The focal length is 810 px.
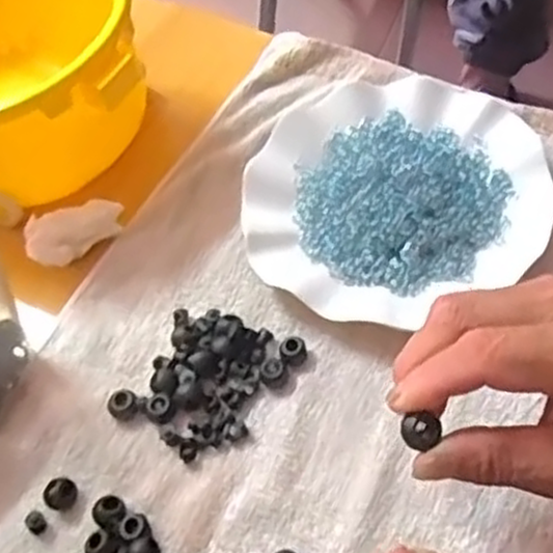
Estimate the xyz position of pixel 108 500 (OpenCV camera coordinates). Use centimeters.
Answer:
(-7.9, 10.8, 41.6)

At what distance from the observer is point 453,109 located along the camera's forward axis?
51.6 cm

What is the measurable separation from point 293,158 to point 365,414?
0.18 metres

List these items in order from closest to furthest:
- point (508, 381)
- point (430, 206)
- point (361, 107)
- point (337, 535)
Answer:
point (508, 381)
point (337, 535)
point (430, 206)
point (361, 107)

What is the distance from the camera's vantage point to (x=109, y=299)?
1.602ft

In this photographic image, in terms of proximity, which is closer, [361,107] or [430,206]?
[430,206]

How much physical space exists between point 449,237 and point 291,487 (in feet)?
0.53

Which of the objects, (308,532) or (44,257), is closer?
(308,532)

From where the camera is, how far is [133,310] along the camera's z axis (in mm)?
483

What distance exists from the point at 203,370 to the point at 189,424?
29 mm

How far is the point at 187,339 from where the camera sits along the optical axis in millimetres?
461

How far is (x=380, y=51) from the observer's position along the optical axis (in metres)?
1.50

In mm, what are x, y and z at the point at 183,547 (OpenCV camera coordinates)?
(-43, 129, 406)

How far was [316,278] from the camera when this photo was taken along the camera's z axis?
1.516ft

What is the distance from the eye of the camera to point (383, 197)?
463 mm

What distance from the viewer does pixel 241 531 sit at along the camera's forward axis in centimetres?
40.8

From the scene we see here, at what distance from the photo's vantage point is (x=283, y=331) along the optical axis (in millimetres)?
463

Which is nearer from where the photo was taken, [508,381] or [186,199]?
[508,381]

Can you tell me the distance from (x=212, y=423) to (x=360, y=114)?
22.2cm

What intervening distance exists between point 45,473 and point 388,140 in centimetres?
26.5

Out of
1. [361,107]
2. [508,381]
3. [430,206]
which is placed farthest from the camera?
[361,107]

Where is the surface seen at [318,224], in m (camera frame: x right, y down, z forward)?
(0.026, -0.031, 0.480)

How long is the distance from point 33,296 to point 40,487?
21.7 centimetres
